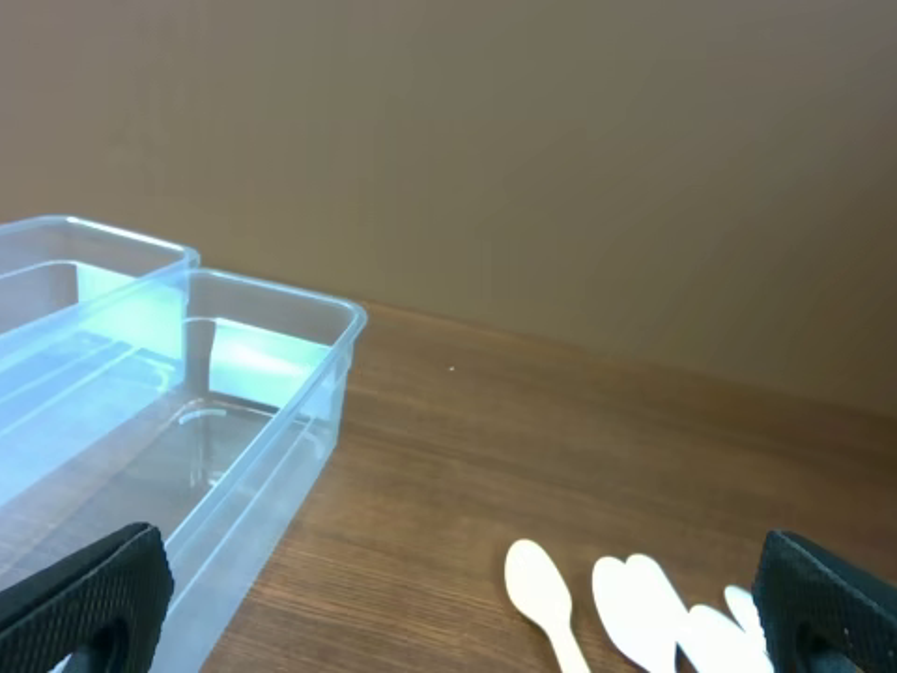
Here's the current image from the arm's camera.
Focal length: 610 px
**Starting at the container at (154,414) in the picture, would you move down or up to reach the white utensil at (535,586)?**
Down

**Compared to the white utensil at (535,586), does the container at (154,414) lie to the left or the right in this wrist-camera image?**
Left

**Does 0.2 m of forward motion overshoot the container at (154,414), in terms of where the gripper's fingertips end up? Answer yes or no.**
No

